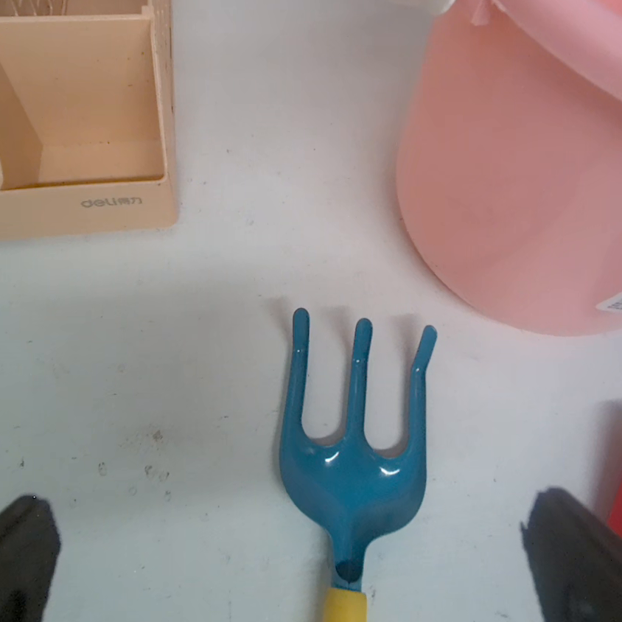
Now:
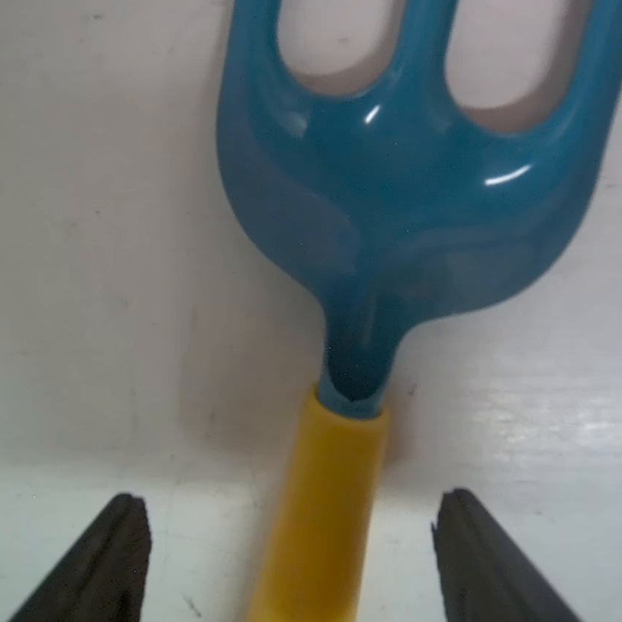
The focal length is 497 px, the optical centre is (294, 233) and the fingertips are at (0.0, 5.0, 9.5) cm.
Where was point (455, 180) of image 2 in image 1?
[375, 477]
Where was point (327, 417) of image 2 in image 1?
[339, 591]
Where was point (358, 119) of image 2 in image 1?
[333, 455]
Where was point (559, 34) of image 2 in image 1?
[401, 421]
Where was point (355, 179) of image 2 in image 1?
[336, 480]
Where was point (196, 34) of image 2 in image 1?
[267, 423]
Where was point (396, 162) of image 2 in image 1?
[351, 471]
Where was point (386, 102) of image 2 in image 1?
[344, 448]
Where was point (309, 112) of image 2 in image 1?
[317, 452]
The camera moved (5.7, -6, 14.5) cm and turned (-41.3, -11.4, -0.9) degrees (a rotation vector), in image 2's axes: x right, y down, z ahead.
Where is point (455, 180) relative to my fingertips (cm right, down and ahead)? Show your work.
Same point in image 1: (375, 477)
Lens distortion: small, but non-square pixels can throw off triangulation
Estimated depth ~ 9.0 cm
Right of the camera = (x - centre x) * depth / focal length = (455 - 294) * 9.0 / 497 = 2.9 cm
Down from the camera = (y - centre y) * depth / focal length = (180 - 233) * 9.0 / 497 = -1.0 cm
Offset = (right, down, depth) - fingertips = (2.9, -1.0, 9.0) - (0.0, 5.0, 9.5) = (2.9, -6.0, -0.5) cm
Would the fingertips close on that exact spot? no
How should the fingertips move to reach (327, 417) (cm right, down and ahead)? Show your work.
Same point in image 1: (339, 591)
Lens distortion: small, but non-square pixels can throw off triangulation
Estimated depth ~ 9.2 cm
Right of the camera ~ 0.6 cm
Down from the camera ~ 3.2 cm
Offset = (right, down, depth) - fingertips = (0.6, 3.2, 9.2) - (0.0, 5.0, 9.5) = (0.6, -1.8, -0.3) cm
Would the fingertips close on that exact spot? no
